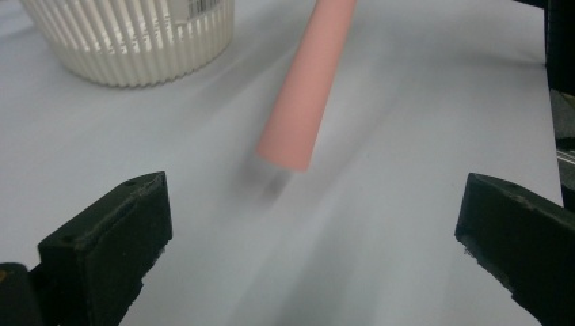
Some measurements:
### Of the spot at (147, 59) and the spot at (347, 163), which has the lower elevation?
The spot at (347, 163).

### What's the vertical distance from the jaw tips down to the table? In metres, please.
0.06m.

